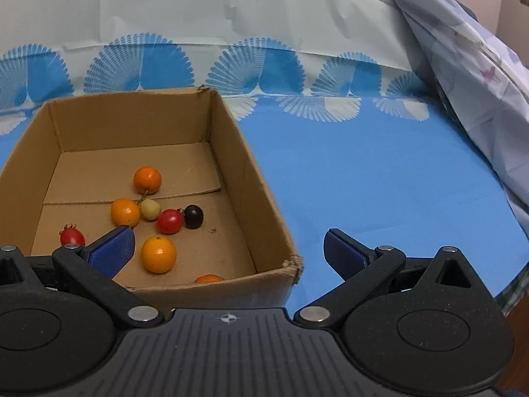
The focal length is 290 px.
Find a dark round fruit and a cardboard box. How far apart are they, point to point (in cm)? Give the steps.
Dark round fruit: pixel (194, 216), depth ≈ 34.7 cm
Cardboard box: pixel (79, 153), depth ≈ 46.3 cm
Gap in the image plane ≈ 23.3 cm
Depth gap = 46.3 − 34.7 = 11.6 cm
Straight-line distance = √(gap in the image plane² + depth gap²) = √(23.3² + 11.6²) = 26.0 cm
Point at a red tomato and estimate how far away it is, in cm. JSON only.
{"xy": [170, 220], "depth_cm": 33.5}
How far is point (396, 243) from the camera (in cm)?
36.4
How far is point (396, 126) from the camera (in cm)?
67.2
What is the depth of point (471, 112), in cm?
63.5
